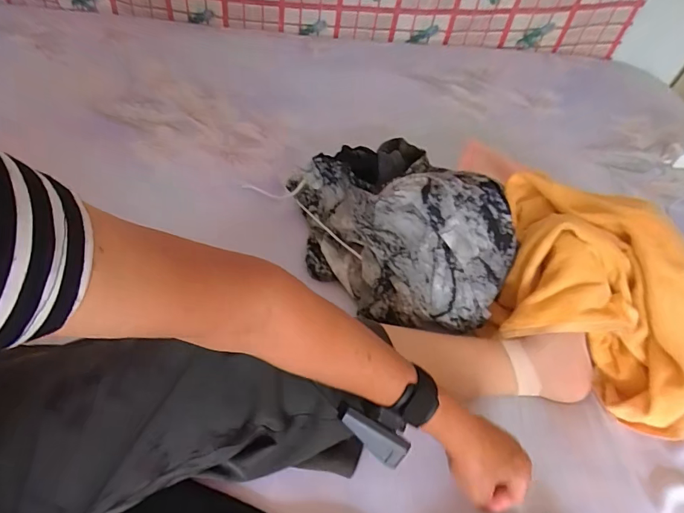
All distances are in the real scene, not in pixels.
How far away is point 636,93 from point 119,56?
3.791 ft

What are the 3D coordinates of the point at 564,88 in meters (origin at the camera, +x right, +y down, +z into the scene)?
(0.512, -0.391, 1.025)

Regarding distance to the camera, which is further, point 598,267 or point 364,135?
point 364,135

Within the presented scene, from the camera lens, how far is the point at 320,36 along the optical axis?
3.688 ft

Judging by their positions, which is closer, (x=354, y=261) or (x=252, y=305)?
(x=252, y=305)

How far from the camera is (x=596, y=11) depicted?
3.654ft

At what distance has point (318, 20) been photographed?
3.634 feet

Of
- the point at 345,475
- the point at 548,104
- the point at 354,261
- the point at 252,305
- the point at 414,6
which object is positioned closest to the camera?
the point at 252,305

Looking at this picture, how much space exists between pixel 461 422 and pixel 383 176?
15.40 inches

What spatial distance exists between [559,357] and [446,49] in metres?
0.923

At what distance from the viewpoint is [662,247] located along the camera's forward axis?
52.8cm

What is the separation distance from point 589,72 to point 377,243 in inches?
32.46

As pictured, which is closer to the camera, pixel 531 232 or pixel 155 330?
pixel 155 330

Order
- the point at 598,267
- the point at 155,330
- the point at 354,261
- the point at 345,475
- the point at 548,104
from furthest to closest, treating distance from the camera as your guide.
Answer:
the point at 548,104 → the point at 354,261 → the point at 598,267 → the point at 345,475 → the point at 155,330

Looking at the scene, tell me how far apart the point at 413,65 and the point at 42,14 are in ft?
3.335

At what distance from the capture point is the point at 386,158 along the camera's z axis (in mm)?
692

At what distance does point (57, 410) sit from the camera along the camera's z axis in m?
0.348

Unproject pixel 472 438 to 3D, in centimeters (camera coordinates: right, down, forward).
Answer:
(11.9, 16.9, 40.2)

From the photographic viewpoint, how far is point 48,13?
1.119 metres

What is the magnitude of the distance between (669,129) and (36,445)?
119.6 centimetres

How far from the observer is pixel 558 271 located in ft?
1.712

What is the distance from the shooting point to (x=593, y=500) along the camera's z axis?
0.481 m

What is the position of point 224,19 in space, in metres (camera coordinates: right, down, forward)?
(-0.324, -0.652, 1.140)
